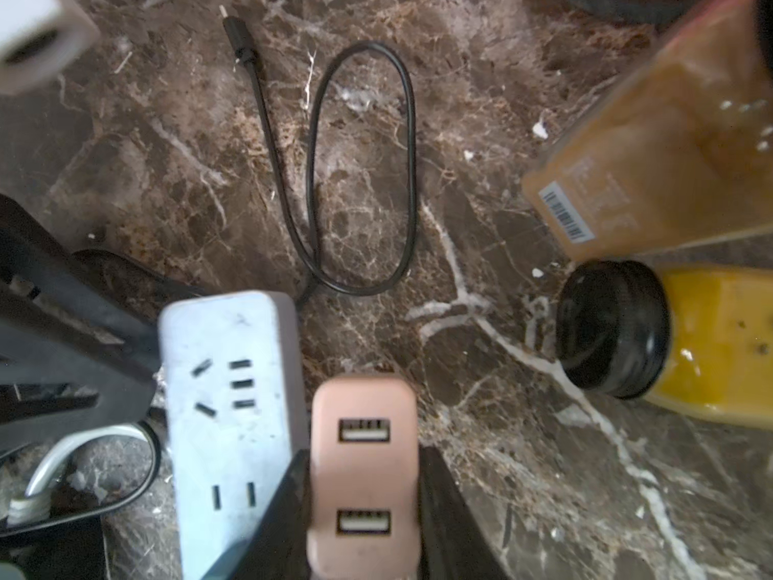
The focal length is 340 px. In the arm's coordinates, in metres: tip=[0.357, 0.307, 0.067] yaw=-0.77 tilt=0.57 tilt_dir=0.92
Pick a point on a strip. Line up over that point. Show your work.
Strip: pixel (228, 392)
Going straight down, the gripper lands at: (368, 467)
Offset right in the image ≈ -0.051 m
Offset up in the image ≈ 0.013 m
Image right, in the arm's axes = (cos(yaw), sin(yaw)) = (cos(-0.77), sin(-0.77)) = (0.718, -0.696)
Image up, in the arm's axes = (-sin(yaw), cos(yaw)) = (0.696, 0.718)
Move = offset right × image right + offset up × image up = -0.051 × (0.718, -0.696) + 0.013 × (0.696, 0.718) = (-0.028, 0.045) m
Target = tip + move = (0.357, 0.307) + (-0.028, 0.045) = (0.329, 0.352) m
Length of the move = √((-0.028)² + 0.045²) = 0.053 m
Lined up before the move (within 0.02 m)? 0.053 ≥ 0.02, so no
